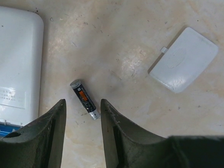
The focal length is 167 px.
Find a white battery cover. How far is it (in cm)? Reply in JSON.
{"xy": [183, 60], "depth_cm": 13.7}
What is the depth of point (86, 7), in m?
0.13
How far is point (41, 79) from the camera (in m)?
0.16
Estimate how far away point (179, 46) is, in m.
0.13
